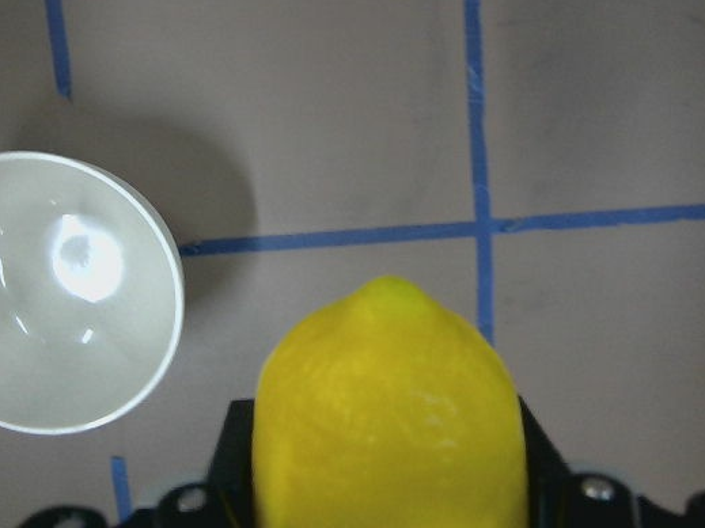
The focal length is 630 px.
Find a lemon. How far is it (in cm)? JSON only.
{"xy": [387, 422], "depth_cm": 12.2}
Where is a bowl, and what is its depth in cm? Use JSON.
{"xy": [38, 283], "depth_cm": 38.5}
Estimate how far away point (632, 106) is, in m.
0.374
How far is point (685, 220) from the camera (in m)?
0.387
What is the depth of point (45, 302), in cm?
38.7
